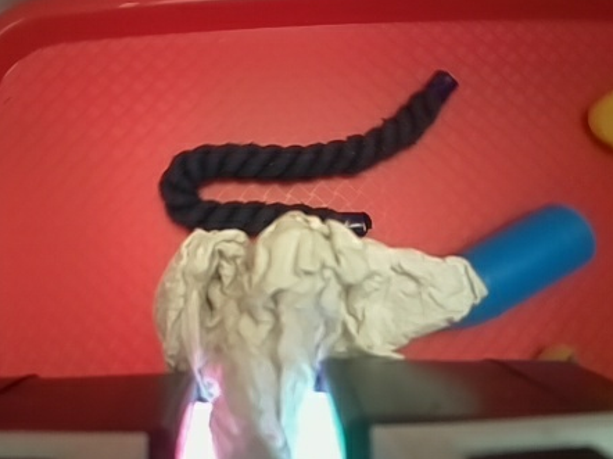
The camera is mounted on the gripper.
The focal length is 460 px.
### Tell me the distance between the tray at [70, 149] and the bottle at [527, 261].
~23.5cm

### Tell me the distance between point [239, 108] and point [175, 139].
~3.8cm

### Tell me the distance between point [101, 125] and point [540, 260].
~22.9cm

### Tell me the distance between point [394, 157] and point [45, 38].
~20.0cm

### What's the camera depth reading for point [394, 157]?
The camera is 25.1cm from point [394, 157].

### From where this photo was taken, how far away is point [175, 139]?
Around 23.7cm.

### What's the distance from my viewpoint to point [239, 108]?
It's roughly 24.3cm from the lens.

